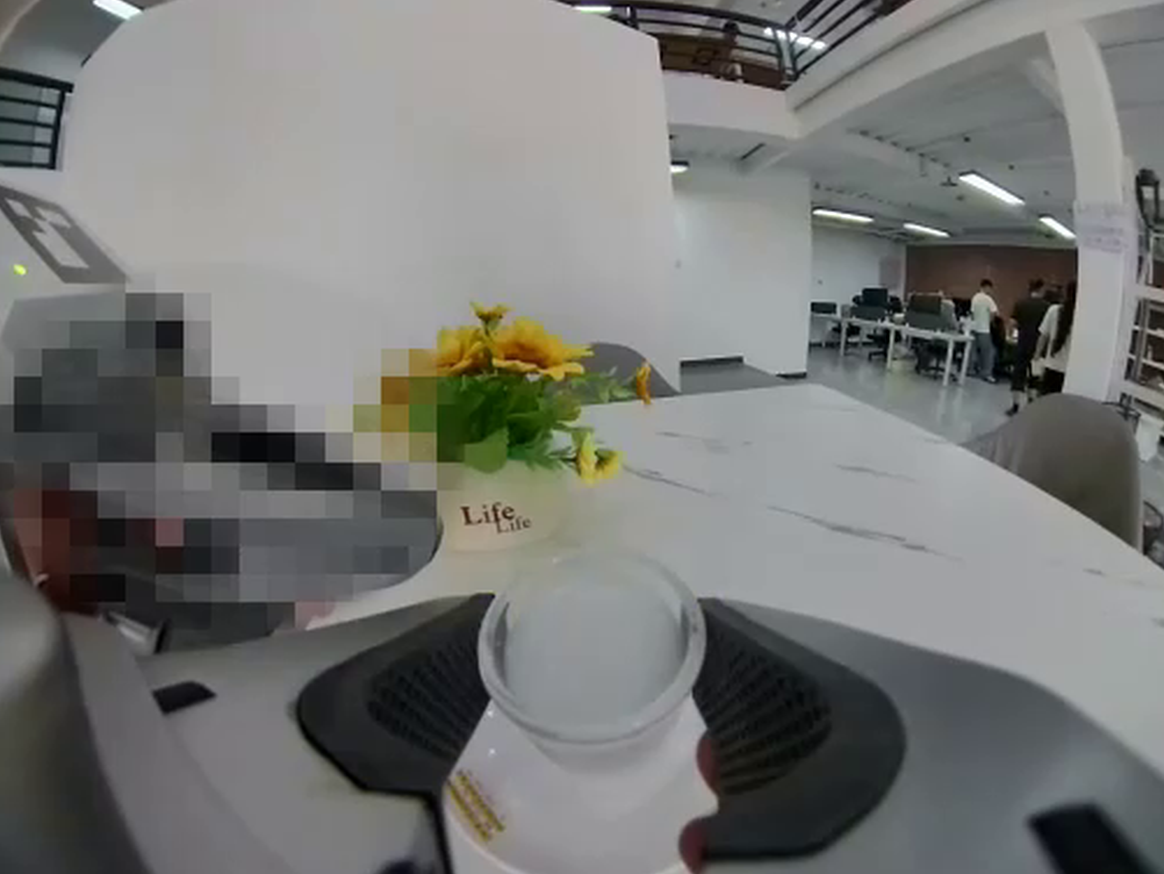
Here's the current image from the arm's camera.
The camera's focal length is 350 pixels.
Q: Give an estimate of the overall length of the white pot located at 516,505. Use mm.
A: 96
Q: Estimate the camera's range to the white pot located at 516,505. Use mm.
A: 255
